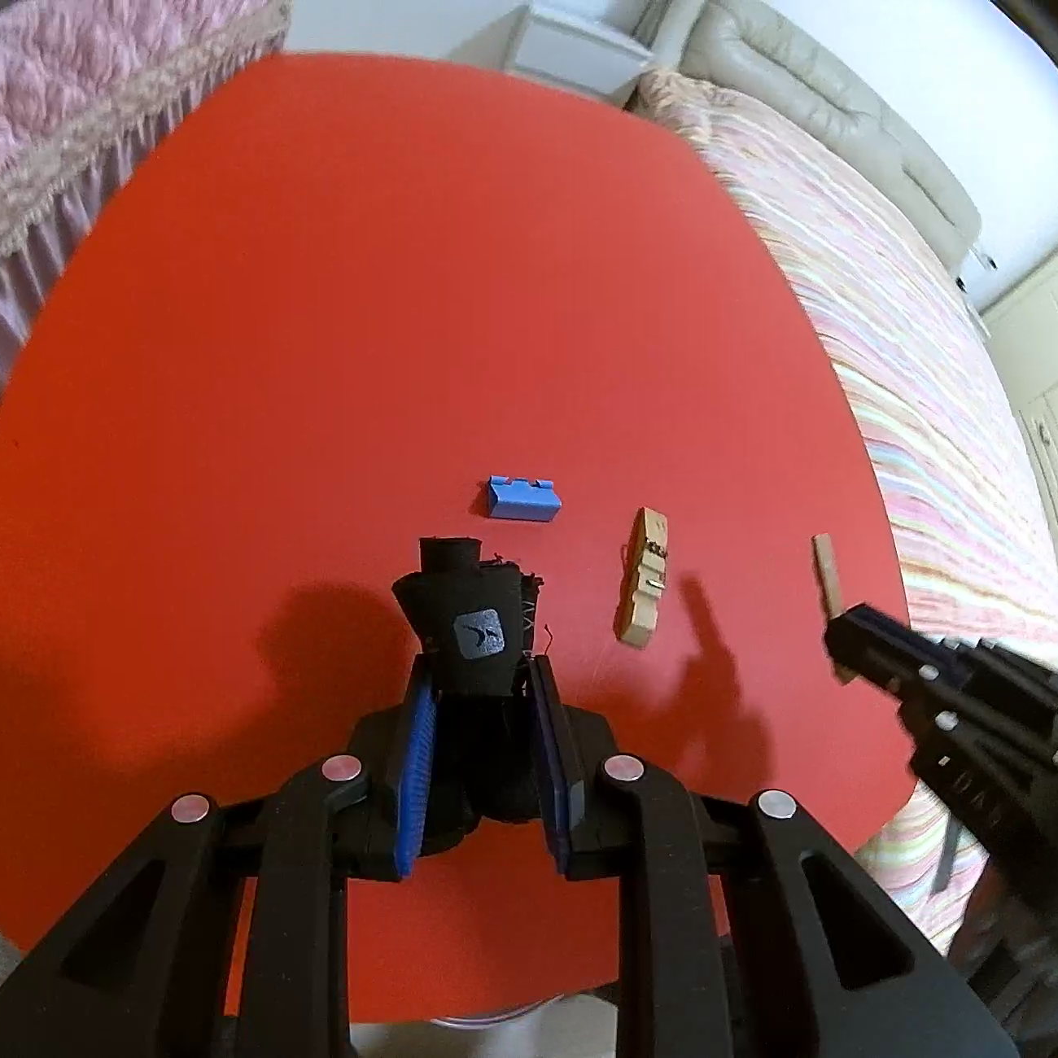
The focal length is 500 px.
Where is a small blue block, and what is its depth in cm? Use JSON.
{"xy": [514, 497], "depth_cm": 18.1}
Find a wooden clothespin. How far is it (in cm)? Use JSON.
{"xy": [636, 618], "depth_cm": 18.2}
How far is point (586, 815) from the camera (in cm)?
7.1
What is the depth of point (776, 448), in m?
0.252
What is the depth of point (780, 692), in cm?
20.0
